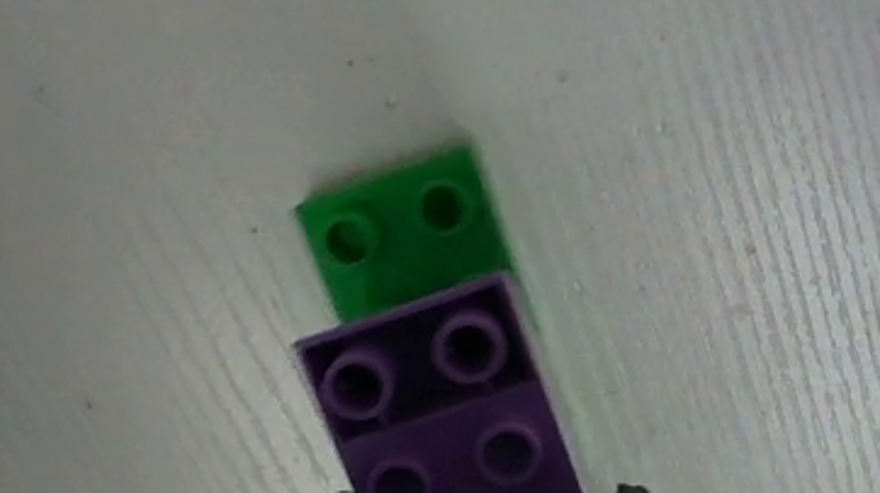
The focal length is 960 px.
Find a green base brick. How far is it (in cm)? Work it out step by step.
Pixel: (409, 231)
Opposite edges: (317, 262), (491, 205)
Span in pixels = sqrt((491 - 317)**2 + (262 - 205)**2) = 183 px
Real span ~ 3.0 cm
Distance from the camera = focal length * real span / span in pixels = 960 * 3.0 / 183 = 15.7 cm
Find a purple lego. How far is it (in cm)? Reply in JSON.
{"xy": [431, 397], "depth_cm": 13.2}
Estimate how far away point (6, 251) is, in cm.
16.4
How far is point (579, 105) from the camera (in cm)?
15.8
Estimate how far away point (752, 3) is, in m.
0.153
